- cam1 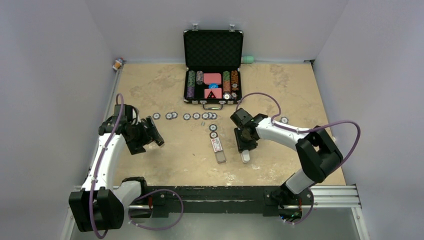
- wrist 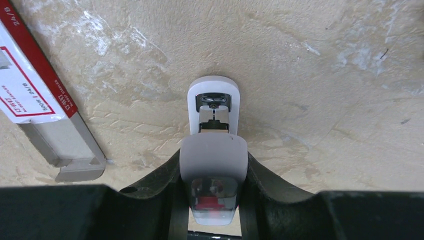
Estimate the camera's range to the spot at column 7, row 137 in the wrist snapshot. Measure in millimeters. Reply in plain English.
Estimated at 163 mm.

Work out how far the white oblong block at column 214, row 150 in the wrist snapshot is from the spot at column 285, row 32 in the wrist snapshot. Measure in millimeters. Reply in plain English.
They're about 70 mm apart.

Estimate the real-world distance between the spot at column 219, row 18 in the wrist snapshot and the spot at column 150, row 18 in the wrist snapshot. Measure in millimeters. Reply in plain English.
I get 34 mm.

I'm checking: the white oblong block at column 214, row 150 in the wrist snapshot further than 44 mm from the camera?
yep

